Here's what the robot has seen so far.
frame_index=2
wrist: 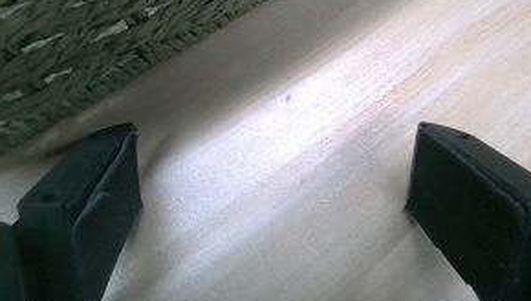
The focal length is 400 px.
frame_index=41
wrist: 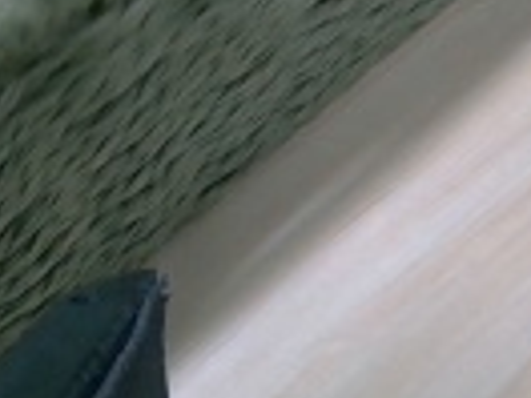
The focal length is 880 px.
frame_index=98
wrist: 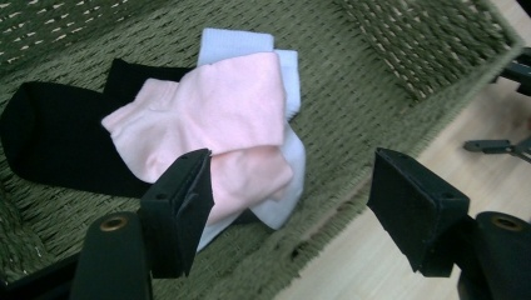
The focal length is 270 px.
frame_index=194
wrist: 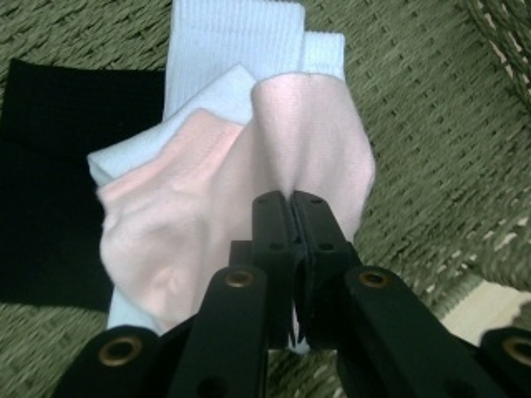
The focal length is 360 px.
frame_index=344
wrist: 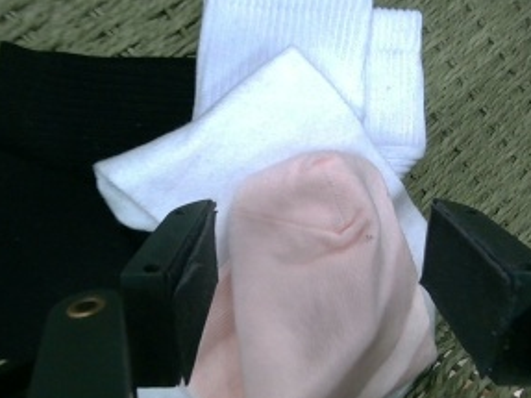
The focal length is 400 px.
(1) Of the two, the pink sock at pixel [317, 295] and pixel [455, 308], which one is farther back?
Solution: pink sock at pixel [317, 295]
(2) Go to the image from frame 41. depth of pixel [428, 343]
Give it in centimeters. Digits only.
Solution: 21.5
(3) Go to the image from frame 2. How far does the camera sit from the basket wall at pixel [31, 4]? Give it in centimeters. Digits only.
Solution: 7.7
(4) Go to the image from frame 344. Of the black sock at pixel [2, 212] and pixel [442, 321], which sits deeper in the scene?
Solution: pixel [442, 321]
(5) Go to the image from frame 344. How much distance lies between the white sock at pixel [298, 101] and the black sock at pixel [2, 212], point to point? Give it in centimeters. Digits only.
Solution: 11.2
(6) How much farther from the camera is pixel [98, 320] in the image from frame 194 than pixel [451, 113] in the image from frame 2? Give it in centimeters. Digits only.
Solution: 6.0
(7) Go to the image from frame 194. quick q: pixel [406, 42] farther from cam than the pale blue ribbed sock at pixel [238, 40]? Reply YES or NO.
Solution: YES
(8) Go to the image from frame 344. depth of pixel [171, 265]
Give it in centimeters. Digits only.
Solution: 7.2
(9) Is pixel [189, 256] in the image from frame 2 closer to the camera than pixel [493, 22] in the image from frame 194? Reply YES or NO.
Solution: YES
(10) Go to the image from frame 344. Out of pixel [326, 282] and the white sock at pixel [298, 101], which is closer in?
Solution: pixel [326, 282]
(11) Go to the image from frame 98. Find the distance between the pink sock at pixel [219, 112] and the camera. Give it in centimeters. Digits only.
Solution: 21.2
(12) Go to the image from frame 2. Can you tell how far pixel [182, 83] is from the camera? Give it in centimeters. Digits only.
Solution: 11.7
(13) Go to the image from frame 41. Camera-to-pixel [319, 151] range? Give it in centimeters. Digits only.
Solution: 22.8
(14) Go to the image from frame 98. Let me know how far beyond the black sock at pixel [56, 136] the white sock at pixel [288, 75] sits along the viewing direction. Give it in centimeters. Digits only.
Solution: 6.2
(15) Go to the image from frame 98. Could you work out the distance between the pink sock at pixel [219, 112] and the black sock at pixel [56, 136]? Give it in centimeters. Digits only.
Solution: 13.1
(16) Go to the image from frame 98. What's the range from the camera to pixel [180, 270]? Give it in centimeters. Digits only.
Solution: 7.3
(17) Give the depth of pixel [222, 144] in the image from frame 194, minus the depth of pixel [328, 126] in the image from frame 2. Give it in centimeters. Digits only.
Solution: 4.6
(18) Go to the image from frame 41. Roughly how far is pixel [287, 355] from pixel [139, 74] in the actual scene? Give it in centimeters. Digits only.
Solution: 10.0
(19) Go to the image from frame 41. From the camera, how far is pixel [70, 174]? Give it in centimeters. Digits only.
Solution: 14.2
